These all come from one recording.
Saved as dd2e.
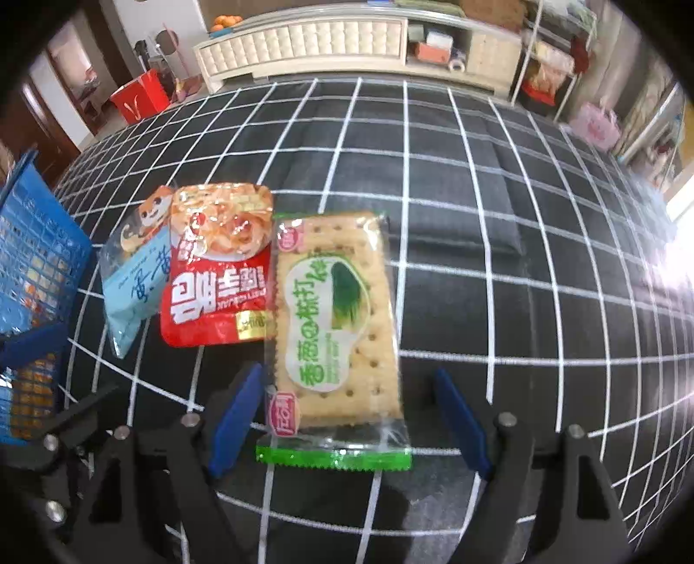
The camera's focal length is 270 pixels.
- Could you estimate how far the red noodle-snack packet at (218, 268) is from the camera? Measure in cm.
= 11.5
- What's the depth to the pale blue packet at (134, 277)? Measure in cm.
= 10.9
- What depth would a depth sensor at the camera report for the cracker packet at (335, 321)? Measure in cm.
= 11.3
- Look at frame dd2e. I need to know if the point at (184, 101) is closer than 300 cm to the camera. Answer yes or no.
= yes
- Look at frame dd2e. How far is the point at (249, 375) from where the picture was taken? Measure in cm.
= 9.6
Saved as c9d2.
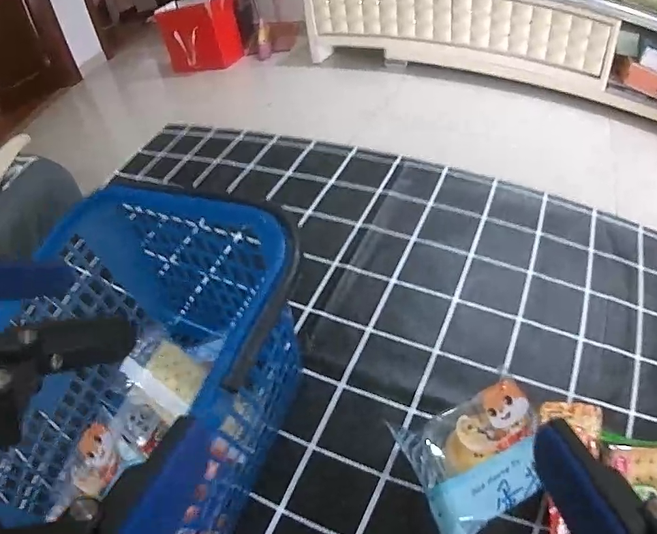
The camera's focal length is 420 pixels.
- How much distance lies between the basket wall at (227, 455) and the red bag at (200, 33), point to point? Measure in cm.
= 184.9
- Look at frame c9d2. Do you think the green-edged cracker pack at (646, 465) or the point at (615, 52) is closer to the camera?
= green-edged cracker pack at (646, 465)
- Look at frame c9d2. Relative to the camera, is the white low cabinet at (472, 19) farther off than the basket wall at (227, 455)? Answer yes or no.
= yes
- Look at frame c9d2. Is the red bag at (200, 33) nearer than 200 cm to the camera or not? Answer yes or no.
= yes
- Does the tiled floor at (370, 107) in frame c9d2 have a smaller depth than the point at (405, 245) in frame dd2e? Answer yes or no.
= no
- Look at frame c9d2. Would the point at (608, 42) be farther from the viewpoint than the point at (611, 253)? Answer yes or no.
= yes
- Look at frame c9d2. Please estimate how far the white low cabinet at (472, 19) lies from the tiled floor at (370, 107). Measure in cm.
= 47.0
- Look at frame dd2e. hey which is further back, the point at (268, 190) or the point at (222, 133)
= point at (222, 133)
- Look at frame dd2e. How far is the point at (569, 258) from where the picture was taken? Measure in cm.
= 13.4
